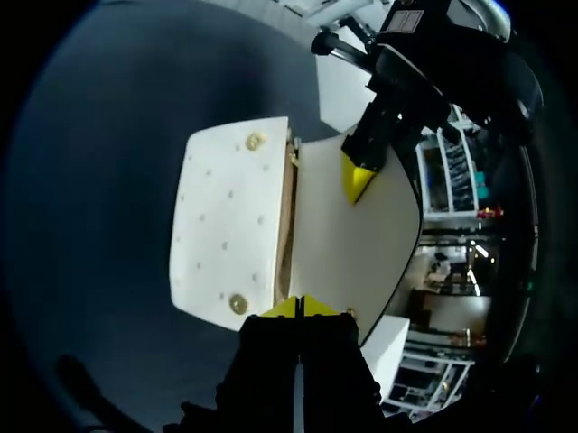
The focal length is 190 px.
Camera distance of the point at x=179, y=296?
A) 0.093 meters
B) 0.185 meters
B
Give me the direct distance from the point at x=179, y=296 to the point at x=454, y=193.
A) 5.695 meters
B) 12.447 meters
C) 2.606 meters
C
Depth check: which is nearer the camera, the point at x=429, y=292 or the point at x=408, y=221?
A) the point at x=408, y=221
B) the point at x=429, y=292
A
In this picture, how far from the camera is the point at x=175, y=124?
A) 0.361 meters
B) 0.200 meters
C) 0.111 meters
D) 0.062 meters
B
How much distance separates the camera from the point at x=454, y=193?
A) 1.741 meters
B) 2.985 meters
A
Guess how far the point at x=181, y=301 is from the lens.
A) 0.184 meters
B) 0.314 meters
A
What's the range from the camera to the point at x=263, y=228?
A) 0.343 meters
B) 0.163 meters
B
